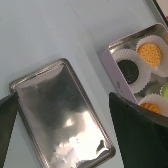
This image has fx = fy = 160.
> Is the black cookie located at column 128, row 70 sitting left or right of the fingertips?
right
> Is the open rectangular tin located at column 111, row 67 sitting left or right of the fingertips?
right
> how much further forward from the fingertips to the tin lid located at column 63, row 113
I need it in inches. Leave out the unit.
1.8
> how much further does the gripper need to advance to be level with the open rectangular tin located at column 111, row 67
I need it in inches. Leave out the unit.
4.2
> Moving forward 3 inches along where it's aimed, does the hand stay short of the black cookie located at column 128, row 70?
Yes
